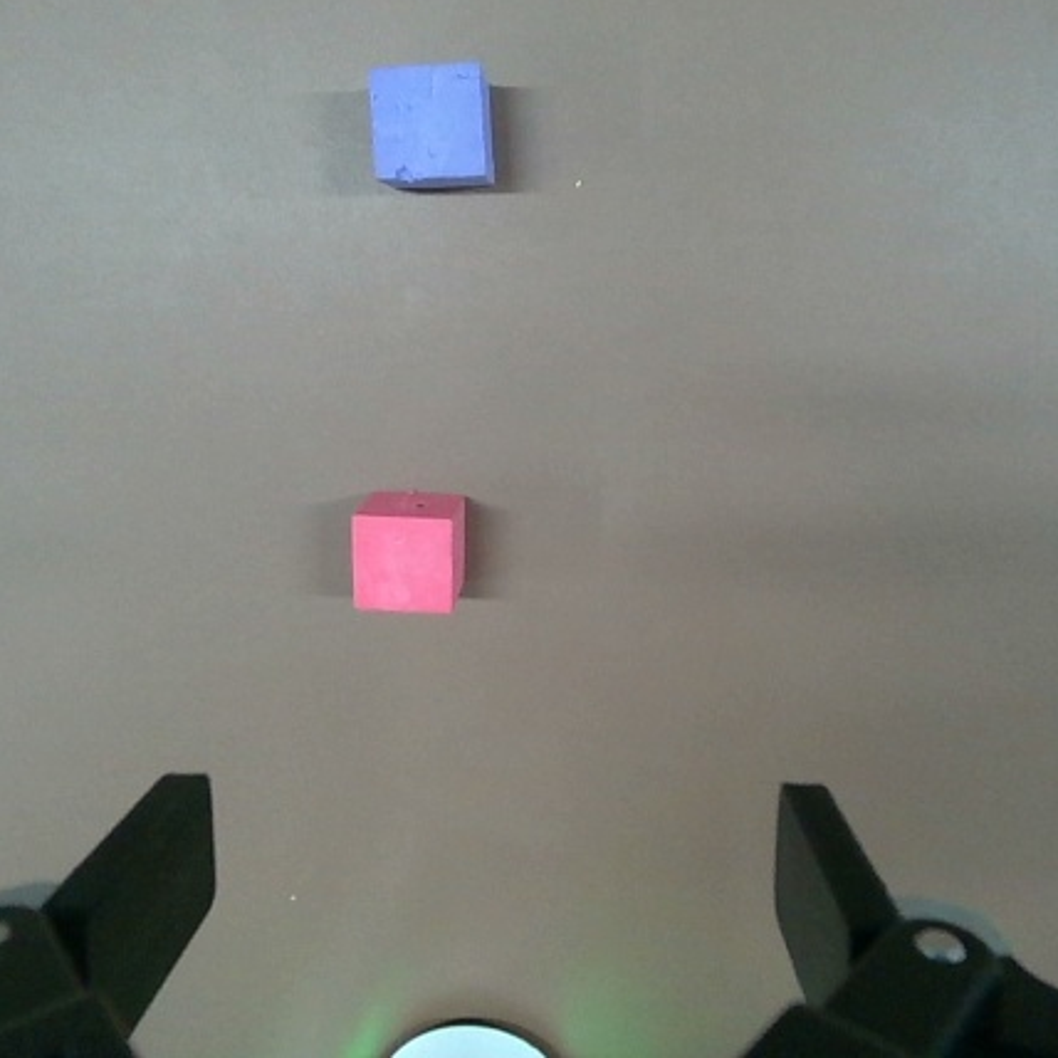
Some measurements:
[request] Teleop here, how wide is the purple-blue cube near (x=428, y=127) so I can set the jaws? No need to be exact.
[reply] 7 cm
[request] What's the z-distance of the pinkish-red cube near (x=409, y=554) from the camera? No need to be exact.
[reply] 57 cm
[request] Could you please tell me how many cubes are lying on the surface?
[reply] Two cubes
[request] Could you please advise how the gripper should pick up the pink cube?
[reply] Grasp it gently by opposite sides
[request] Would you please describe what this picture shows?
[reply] A blue cube and a pink cube rest on a plain greyish-brown surface, with the dark fingers of a gripper and part of a pale rounded object visible at the bottom.
